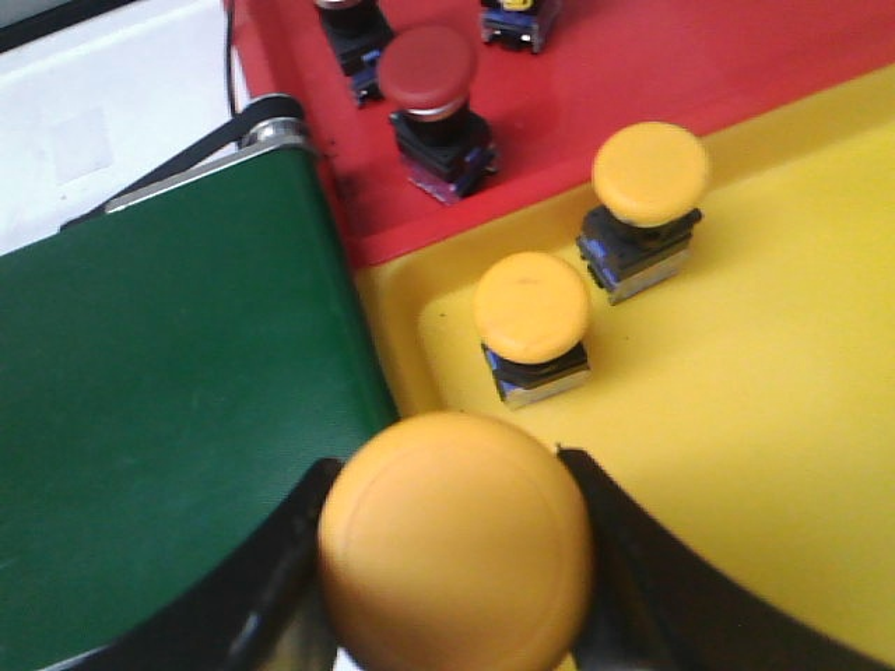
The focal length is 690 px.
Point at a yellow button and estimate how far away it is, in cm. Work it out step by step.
Position in the image: (457, 544)
Endpoints: (319, 541), (592, 541)
Size in the image = 592 − 319 = 273 px
Real size ≈ 3.6 cm
Depth = focal length × real size ÷ size in the image = 690 × 3.6 ÷ 273 = 9.1 cm
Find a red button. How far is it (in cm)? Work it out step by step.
Position in the image: (427, 66)
Endpoints: (378, 68), (474, 68)
Size in the image = 474 − 378 = 96 px
Real size ≈ 3.6 cm
Depth = focal length × real size ÷ size in the image = 690 × 3.6 ÷ 96 = 25.9 cm
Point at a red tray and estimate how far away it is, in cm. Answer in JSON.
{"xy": [704, 66], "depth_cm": 32.9}
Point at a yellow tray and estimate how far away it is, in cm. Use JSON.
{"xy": [734, 404], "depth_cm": 27.2}
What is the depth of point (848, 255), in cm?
28.7
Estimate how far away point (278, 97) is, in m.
0.272
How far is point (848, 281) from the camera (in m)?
0.283
